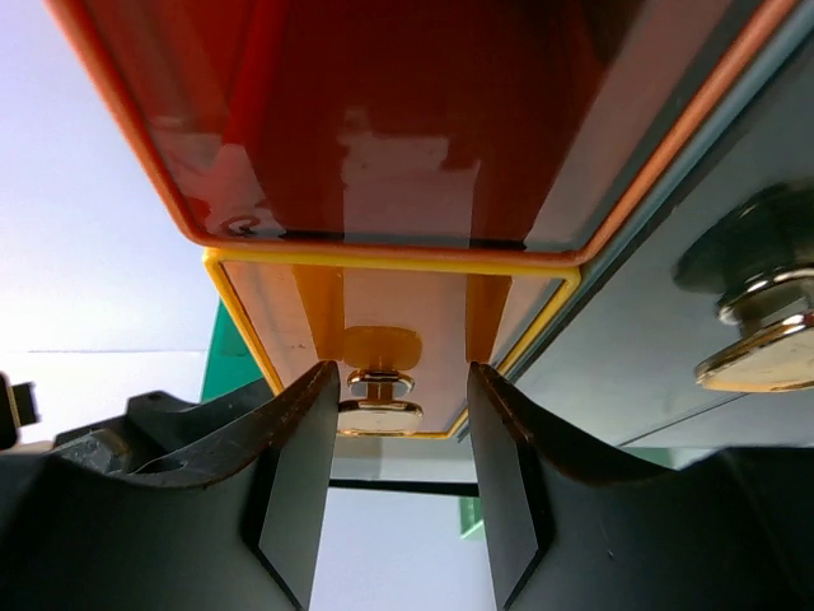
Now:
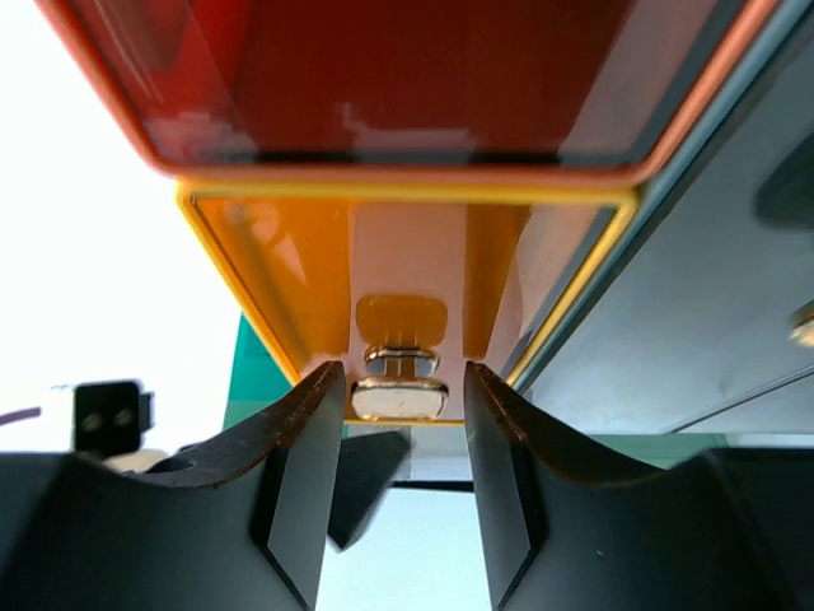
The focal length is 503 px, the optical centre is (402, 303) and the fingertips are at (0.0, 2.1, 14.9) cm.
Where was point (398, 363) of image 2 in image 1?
[378, 385]
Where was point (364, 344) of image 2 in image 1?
[349, 368]
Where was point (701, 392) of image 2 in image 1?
[644, 413]
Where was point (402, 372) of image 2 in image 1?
[382, 394]
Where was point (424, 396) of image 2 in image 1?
[400, 415]
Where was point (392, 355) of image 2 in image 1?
[373, 380]
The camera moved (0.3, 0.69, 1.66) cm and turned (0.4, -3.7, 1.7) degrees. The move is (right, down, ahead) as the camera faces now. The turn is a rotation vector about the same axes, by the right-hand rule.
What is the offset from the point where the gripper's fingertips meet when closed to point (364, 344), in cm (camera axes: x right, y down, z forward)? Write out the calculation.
Same point in image 1: (349, 368)
Lens distortion: too large to triangulate
Estimated depth: about 13.7 cm
Right of the camera = (x - centre x) * depth / focal length = (364 - 402) * 13.7 / 503 = -1.0 cm
Down from the camera = (y - centre y) * depth / focal length = (344 - 303) * 13.7 / 503 = 1.1 cm
From the fingertips = (right, down, depth) - fingertips = (-1.0, 1.1, 13.7) - (0.0, 2.1, 14.9) = (-1.0, -1.0, -1.2) cm
Between the fingers? maybe
